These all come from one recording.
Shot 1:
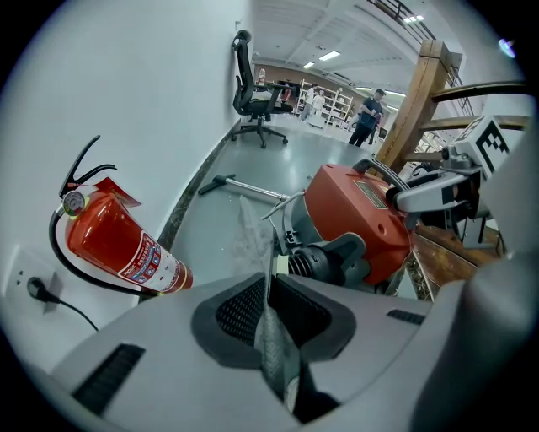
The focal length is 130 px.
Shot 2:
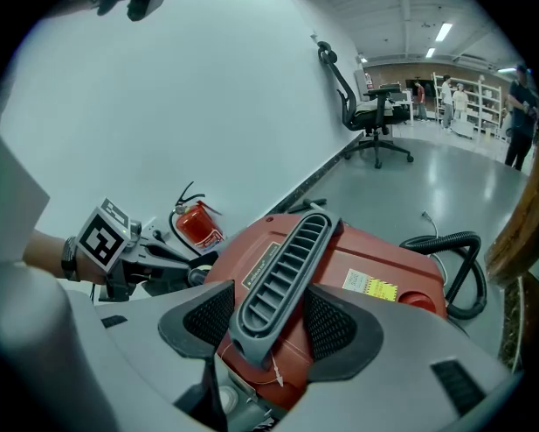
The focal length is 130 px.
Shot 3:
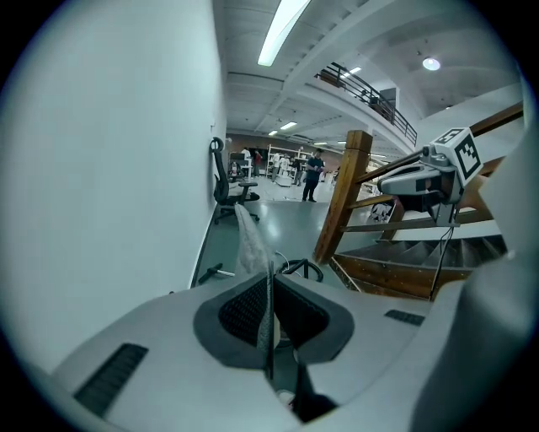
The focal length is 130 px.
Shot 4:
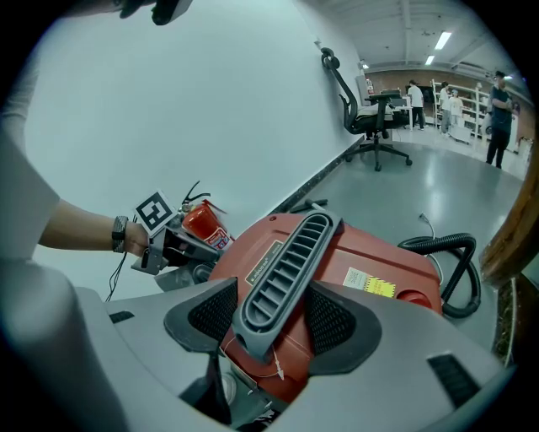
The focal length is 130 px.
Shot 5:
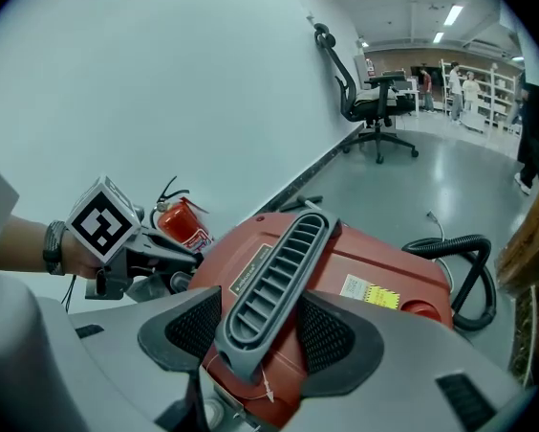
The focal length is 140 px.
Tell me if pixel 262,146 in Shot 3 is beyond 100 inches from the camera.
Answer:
Yes
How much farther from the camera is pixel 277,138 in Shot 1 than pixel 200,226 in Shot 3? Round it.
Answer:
14 inches
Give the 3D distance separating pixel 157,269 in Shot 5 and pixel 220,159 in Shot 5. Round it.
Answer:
~21 inches
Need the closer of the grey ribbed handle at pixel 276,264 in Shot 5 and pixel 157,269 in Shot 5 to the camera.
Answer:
The grey ribbed handle at pixel 276,264 in Shot 5
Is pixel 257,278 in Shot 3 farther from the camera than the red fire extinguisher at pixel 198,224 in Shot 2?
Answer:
No
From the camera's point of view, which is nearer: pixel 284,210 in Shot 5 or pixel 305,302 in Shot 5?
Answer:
Pixel 305,302 in Shot 5
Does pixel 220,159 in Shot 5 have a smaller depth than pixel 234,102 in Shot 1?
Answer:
Yes
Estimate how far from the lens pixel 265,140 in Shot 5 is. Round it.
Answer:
~28 inches
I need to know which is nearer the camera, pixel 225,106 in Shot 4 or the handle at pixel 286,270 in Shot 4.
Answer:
The handle at pixel 286,270 in Shot 4
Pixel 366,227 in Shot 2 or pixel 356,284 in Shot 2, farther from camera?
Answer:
Pixel 366,227 in Shot 2
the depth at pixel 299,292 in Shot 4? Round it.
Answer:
~3 inches
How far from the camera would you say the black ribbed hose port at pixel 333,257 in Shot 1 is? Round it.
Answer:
~5 inches
